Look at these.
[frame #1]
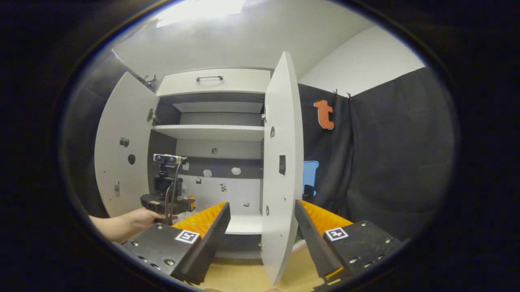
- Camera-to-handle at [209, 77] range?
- 17.5 inches
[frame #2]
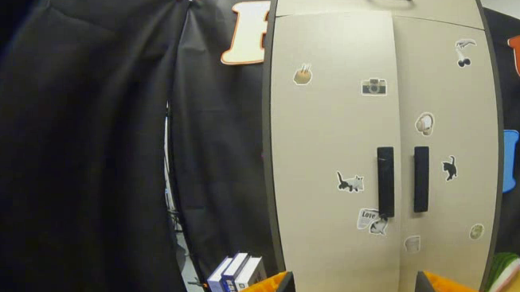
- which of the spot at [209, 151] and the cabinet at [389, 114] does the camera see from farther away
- the spot at [209, 151]
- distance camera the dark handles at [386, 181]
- 15.6 inches
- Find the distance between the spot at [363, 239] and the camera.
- 16.5 inches
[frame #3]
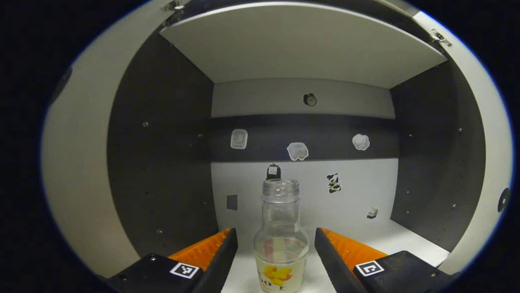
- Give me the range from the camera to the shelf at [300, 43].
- 8.3 inches
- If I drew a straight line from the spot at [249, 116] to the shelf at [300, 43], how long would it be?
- 8.1 inches
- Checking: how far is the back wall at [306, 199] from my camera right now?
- 12.6 inches
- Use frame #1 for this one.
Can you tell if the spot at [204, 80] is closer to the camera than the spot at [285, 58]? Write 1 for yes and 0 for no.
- 0
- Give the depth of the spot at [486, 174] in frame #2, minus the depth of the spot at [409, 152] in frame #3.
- 4.2 inches
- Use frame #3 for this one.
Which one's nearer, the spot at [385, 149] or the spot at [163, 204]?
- the spot at [163, 204]
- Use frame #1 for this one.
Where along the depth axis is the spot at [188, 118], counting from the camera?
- 25.8 inches
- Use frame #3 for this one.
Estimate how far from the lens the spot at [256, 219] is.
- 13.0 inches
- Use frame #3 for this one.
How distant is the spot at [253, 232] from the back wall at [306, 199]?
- 6.1 inches
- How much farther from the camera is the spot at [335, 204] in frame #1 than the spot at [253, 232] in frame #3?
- 21.2 inches
